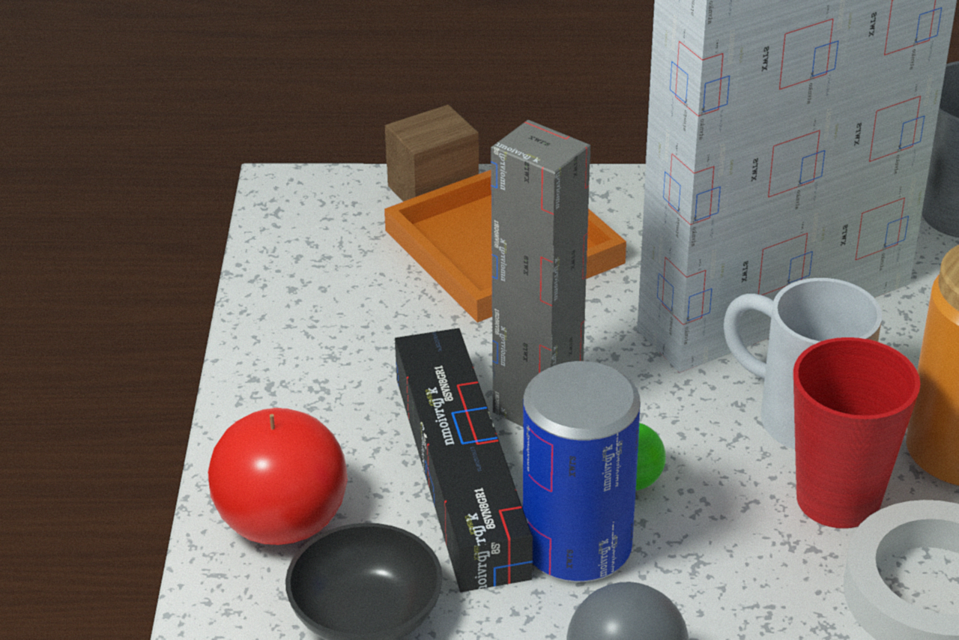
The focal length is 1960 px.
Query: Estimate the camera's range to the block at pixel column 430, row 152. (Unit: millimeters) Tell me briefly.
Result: Depth: 1417 mm.
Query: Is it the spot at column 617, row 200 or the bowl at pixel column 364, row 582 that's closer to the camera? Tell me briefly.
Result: The bowl at pixel column 364, row 582, I think.
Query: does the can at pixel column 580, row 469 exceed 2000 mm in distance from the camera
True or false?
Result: False
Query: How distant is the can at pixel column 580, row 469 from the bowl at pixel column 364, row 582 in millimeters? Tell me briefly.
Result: ~155 mm
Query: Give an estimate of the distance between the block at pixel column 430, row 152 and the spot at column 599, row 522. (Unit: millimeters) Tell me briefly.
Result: About 393 mm.
